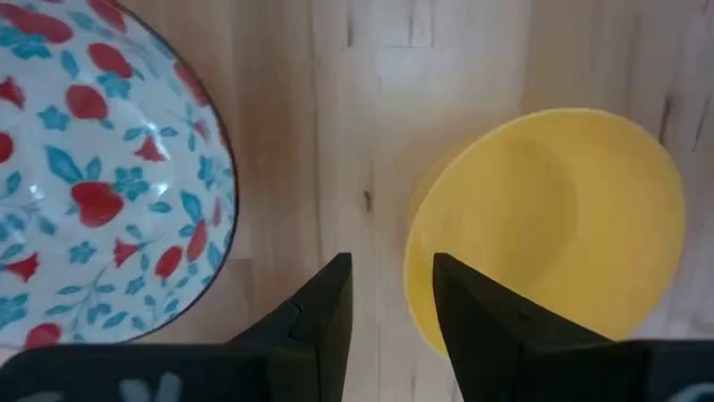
Q: What is the projected distance from the fingertips to the floral bowl seen at (102, 168) along the approach direction (millimeters)?
A: Roughly 51 mm.
Q: How much up or down, in end-effector terms, separates the jaws' aim from the floral bowl seen at (102, 168) (millimeters)?
A: About 16 mm up.
Q: Does the ray from the fingers go within 41 mm of the yellow bowl seen at (547, 225)? Yes or no?
A: no
Q: sideways move needed to align with the floral bowl seen at (102, 168) (millimeters)?
A: Should be 119 mm to the left.
Q: find the forward offset of the yellow bowl seen at (547, 225) from the fingertips along the approach axis
[millimeters]
A: About 76 mm.
